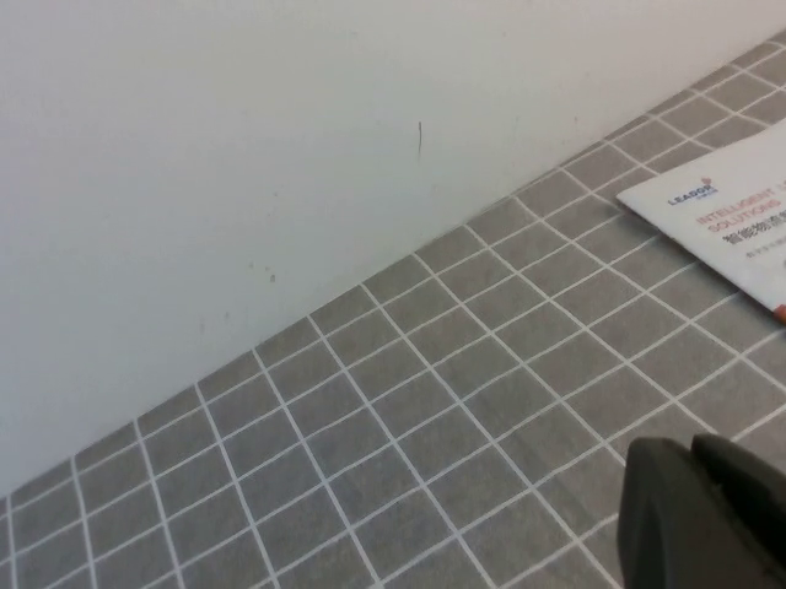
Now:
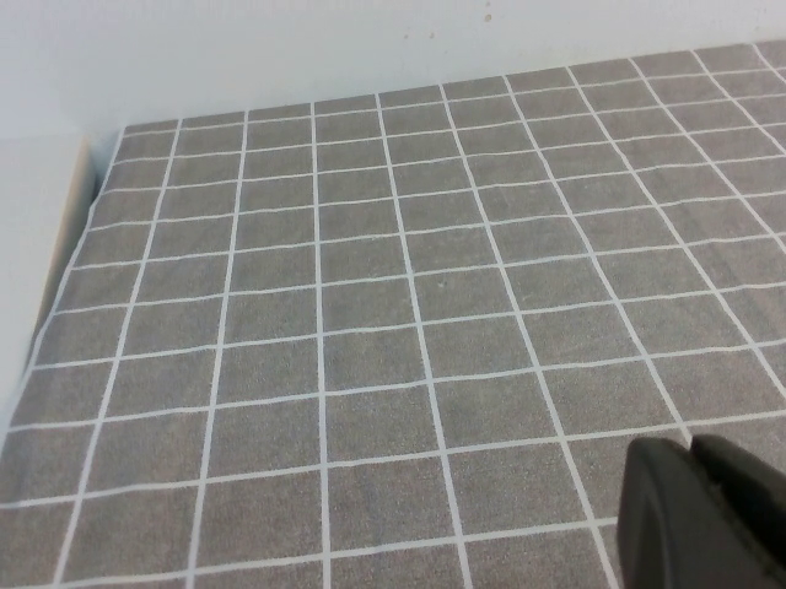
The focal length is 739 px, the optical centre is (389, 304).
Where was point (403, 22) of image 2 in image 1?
[194, 318]
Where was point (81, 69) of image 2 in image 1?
out of view
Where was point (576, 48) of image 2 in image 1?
[364, 265]
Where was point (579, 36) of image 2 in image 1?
[362, 256]
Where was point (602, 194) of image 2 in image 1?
[442, 444]
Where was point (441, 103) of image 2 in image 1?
[262, 374]
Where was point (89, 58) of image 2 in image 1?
out of view
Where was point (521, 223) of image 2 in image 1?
[380, 515]
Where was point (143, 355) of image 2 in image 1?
out of view
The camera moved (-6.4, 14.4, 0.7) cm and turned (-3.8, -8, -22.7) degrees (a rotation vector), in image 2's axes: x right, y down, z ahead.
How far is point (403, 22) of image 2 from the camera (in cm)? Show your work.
Same point in image 1: (194, 318)
Lens distortion: small
With the camera's turn undone = (194, 318) rotated by (3.8, 8, 22.7) degrees = (317, 216)
Shift in y = 216 - 22 = 194 px
Pixels from centre = 216 - 304 = -88 px
Depth = (focal length * move down - pixels from centre * move ahead) / shift = (739 * 14.4 - (-88) * 0.7) / 194 = (10641.6 - (-61.6)) / 194 = 10703.2 / 194 = 55.2 cm
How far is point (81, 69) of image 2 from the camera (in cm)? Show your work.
Same point in image 1: out of view, so can't triangulate
Estimated depth ≈ 54.2 cm
